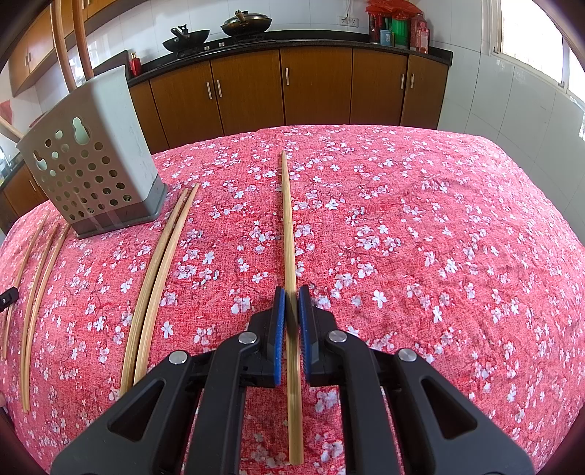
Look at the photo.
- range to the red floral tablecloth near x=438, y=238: 15.5 cm
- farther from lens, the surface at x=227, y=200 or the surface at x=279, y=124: the surface at x=279, y=124
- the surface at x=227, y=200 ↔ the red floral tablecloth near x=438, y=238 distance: 18.3 cm
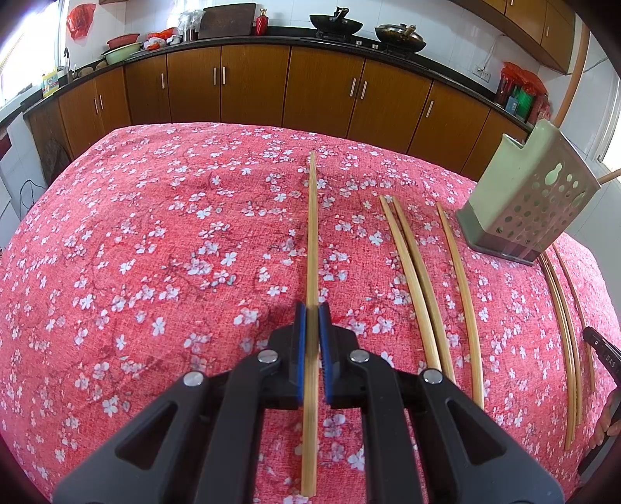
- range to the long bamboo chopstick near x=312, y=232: 16.5 cm
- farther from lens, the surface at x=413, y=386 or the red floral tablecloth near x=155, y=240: the red floral tablecloth near x=155, y=240
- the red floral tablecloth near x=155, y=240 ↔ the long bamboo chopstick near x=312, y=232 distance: 11.4 cm
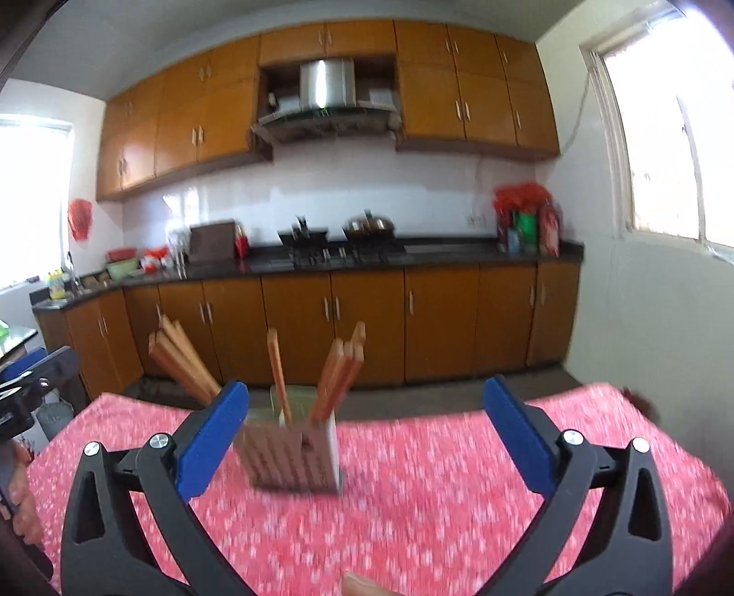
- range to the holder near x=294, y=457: 29.6 cm
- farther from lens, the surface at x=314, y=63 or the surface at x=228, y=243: the surface at x=228, y=243
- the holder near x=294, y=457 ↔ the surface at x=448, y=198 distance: 197.9 cm
